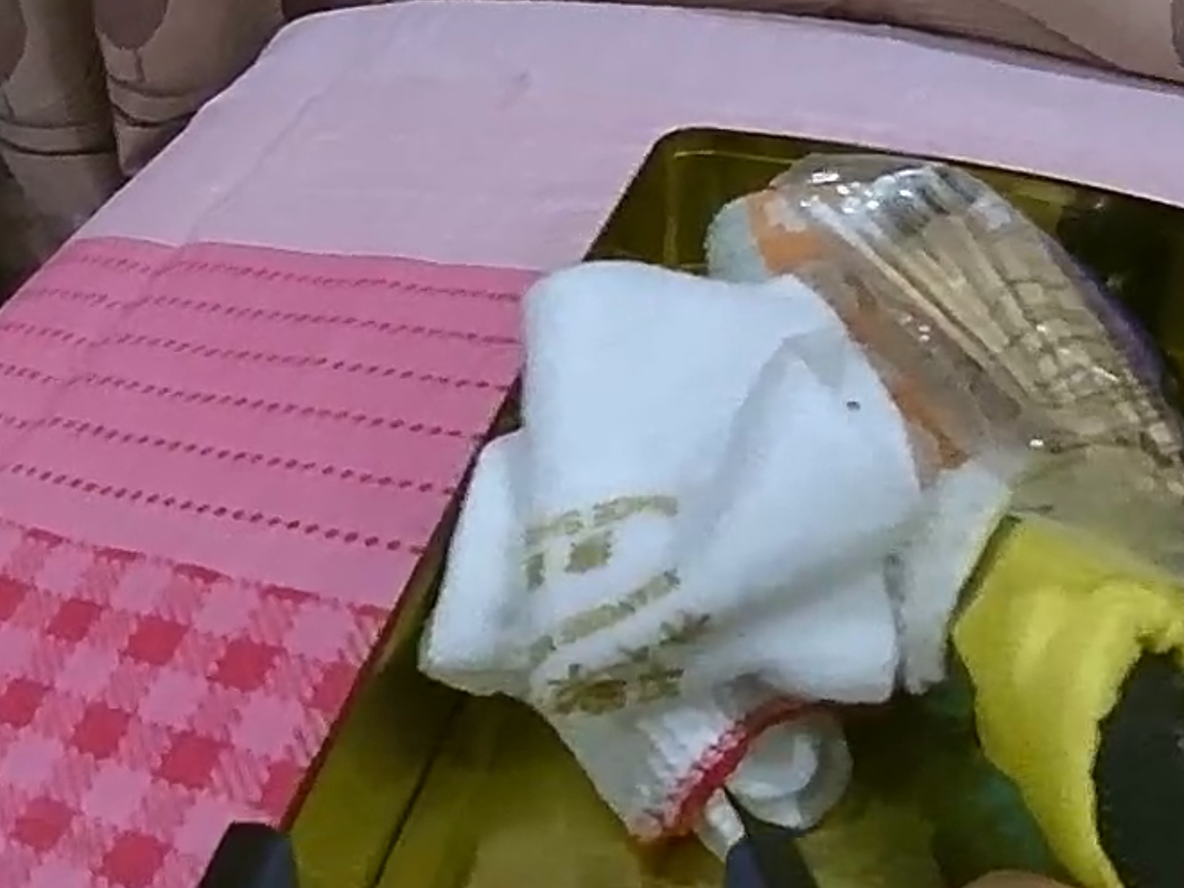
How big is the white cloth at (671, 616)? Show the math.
Actual span: about 10.0 cm
Edges: (615, 810), (770, 281)
Span in the image = sqrt((770 - 615)^2 + (810 - 281)^2) = 551 px
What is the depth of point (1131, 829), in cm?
13.5
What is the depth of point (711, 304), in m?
0.19
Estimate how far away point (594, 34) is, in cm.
44.3
